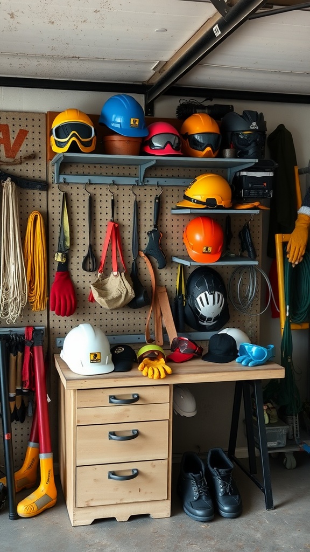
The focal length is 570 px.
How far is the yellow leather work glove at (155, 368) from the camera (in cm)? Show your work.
Endpoints: (138, 369), (170, 368)
Actual size ≈ 18.2 cm
Size in pixels = √((170 - 138)² + (369 - 368)²) = 32 px
Distance = focal length × actual size / size in pixels = 570 × 18.2 / 32 = 324.2 cm
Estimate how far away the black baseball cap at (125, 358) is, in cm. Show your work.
Endpoints: (123, 344), (123, 372)
Actual size ≈ 16.1 cm
Size in pixels = 372 - 344 = 28 px
Distance = focal length × actual size / size in pixels = 570 × 16.1 / 28 = 327.8 cm
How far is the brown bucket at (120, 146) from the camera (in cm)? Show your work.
Endpoints: (103, 143), (141, 145)
Actual size ≈ 22.4 cm
Size in pixels = √((141 - 103)² + (145 - 143)²) = 38 px
Distance = focal length × actual size / size in pixels = 570 × 22.4 / 38 = 336.0 cm
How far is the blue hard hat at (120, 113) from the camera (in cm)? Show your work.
Endpoints: (99, 118), (145, 118)
Actual size ≈ 27.0 cm
Size in pixels = 145 - 99 = 46 px
Distance = focal length × actual size / size in pixels = 570 × 27.0 / 46 = 334.6 cm
